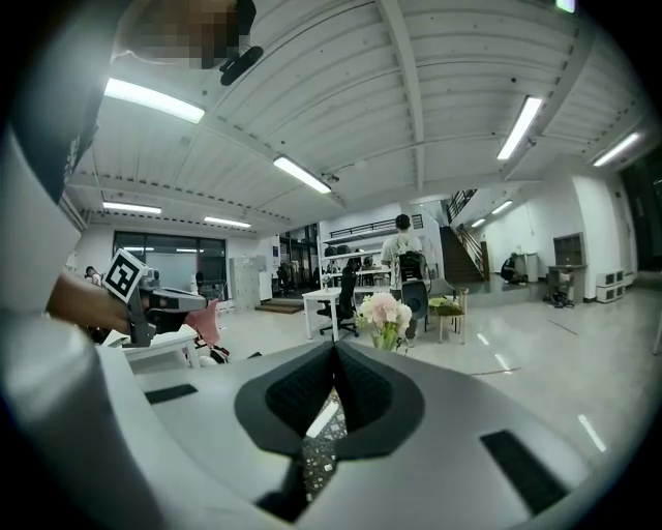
the spot at pixel (310, 135) z distance from camera (m): 1.66
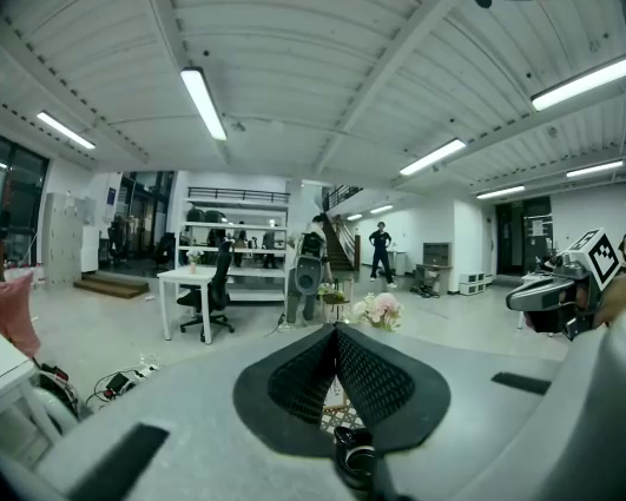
the spot at pixel (449, 279) z distance from camera (m): 3.62
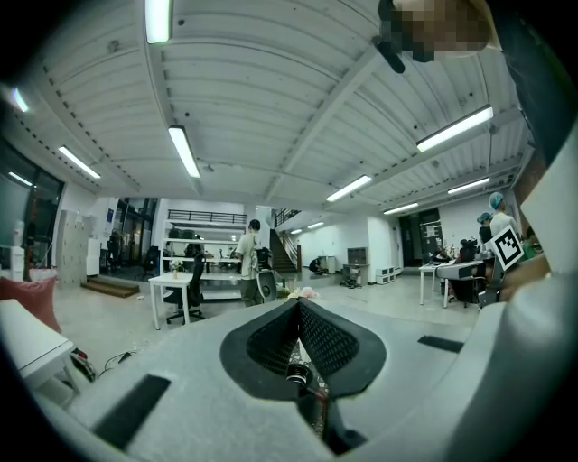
the spot at pixel (229, 175) z distance from camera (m): 2.74
